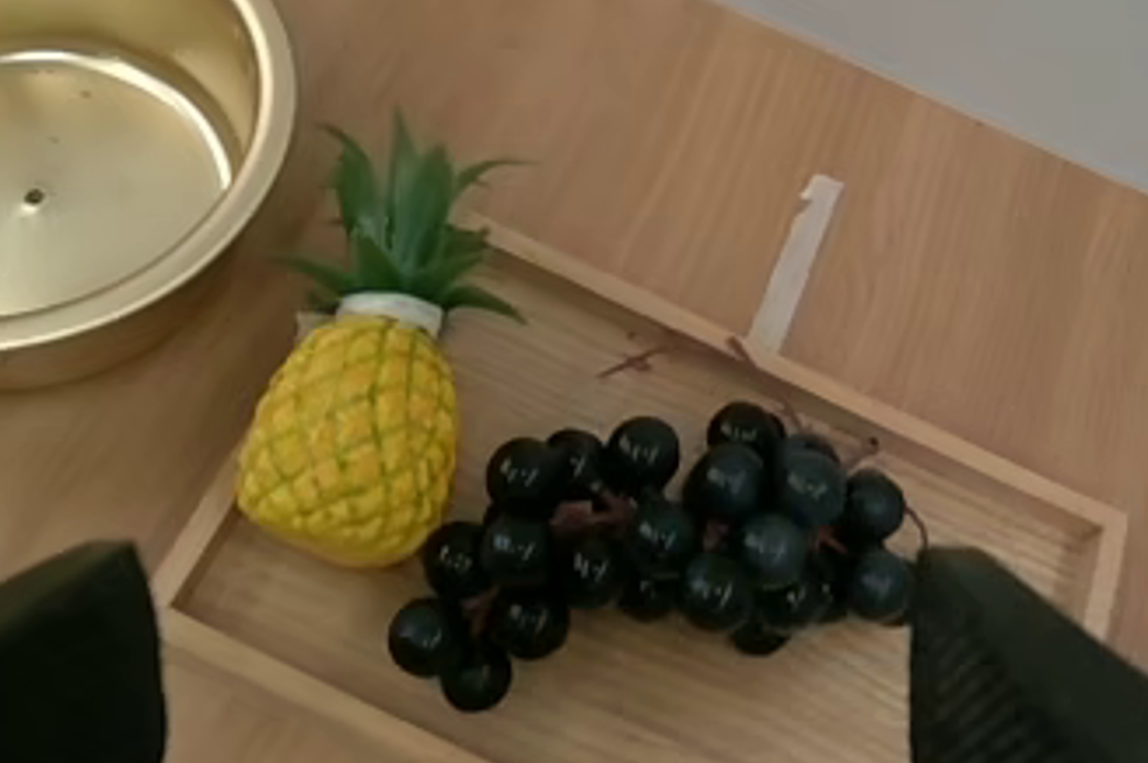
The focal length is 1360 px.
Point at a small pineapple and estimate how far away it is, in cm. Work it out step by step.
Position in the image: (355, 428)
Opposite edges: (318, 552), (447, 153)
Apparent size = √((447 - 318)² + (552 - 153)²) = 419 px
True size ≈ 11.5 cm
Depth = focal length × true size / apparent size = 1360 × 11.5 / 419 = 37.3 cm
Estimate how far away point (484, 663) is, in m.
0.37
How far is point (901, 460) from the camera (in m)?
0.45
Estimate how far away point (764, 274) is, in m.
0.48
